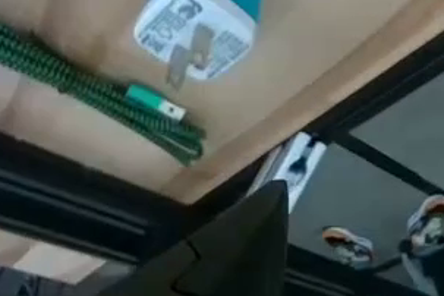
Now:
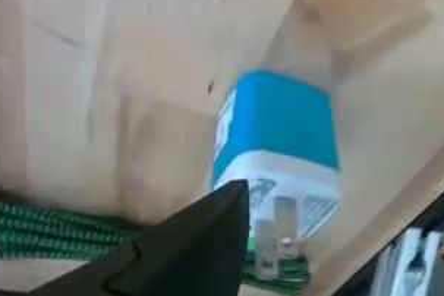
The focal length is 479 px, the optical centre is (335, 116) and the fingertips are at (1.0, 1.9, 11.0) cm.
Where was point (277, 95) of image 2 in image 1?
out of view
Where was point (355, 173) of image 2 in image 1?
[267, 57]
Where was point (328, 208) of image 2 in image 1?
[239, 51]
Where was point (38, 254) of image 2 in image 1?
out of view
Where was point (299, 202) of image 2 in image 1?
[216, 36]
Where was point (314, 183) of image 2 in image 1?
[233, 20]
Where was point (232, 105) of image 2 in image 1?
out of view
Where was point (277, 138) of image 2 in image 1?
out of view
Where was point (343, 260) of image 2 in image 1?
[235, 148]
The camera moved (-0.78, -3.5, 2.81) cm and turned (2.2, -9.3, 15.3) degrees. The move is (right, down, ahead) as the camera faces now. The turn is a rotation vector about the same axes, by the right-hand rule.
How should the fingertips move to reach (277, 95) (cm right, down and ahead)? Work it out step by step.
Same point in image 1: out of view, so can't triangulate
Depth ~ 13.8 cm
Right of the camera = (x - centre x) * depth / focal length = (277 - 335) * 13.8 / 479 = -1.7 cm
Down from the camera = (y - centre y) * depth / focal length = (95 - 116) * 13.8 / 479 = -0.6 cm
From the fingertips = (right, down, depth) - fingertips = (-1.7, -0.6, 13.8) - (1.0, 1.9, 11.0) = (-2.7, -2.5, 2.8) cm
Is that point where the fingertips would close? no
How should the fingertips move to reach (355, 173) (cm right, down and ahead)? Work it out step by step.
Same point in image 1: (267, 57)
Lens distortion: small
With the camera's turn undone = (267, 57) rotated by (-2.2, 9.3, -15.3) degrees = (334, 85)
Disparity in y = 85 - 173 = -88 px
Pixels from centre = 85 - 116 = -31 px
Depth = (focal length * move down - pixels from centre * move ahead) / disparity = (479 * (-3.5) - (-31) * 2.81) / (-88) = (-1676.5 - (-87.11)) / (-88) = -1589.39 / (-88) = 18.1 cm
Right of the camera = (x - centre x) * depth / focal length = (355 - 335) * 18.1 / 479 = 0.8 cm
Down from the camera = (y - centre y) * depth / focal length = (173 - 116) * 18.1 / 479 = 2.2 cm
From the fingertips = (right, down, depth) - fingertips = (0.8, 2.2, 18.1) - (1.0, 1.9, 11.0) = (-0.2, 0.3, 7.1) cm
Is that point where the fingertips would close? no
